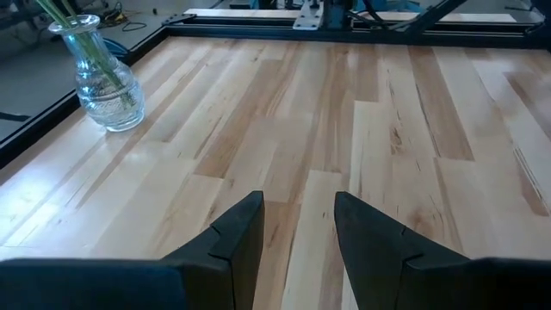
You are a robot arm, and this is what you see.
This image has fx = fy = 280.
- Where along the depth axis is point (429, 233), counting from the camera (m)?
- 0.243 metres.
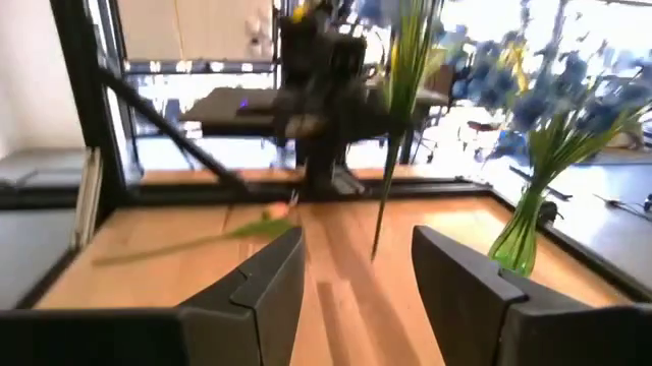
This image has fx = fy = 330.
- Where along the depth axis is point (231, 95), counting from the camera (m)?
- 1.142 metres.
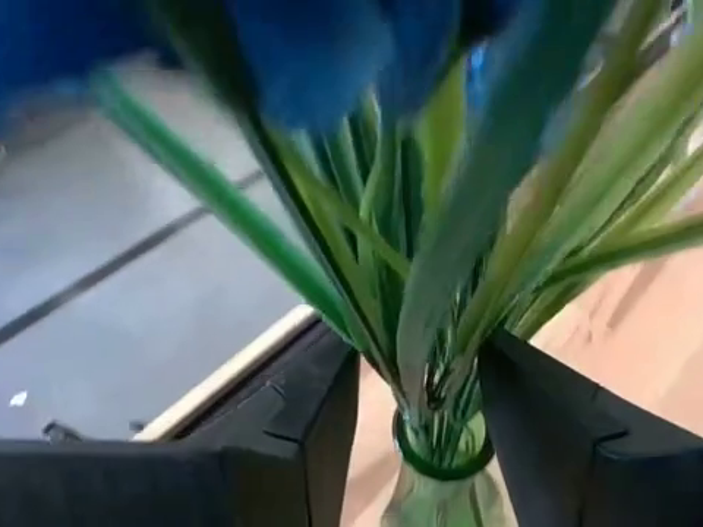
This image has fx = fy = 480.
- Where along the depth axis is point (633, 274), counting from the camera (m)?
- 0.334 metres.
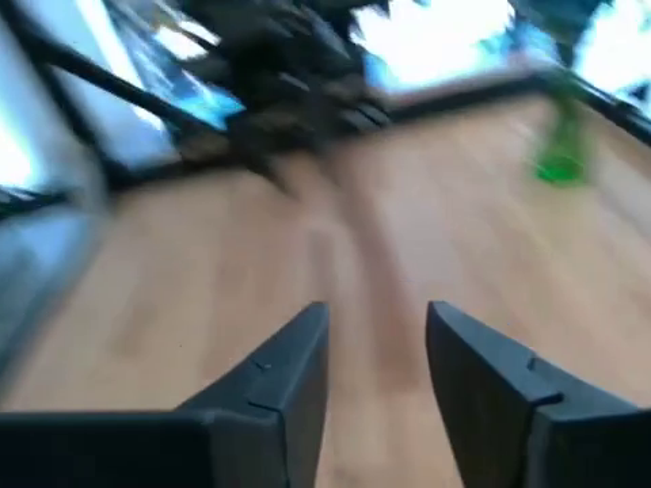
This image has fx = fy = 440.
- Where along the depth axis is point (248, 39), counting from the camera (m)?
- 0.322 metres.
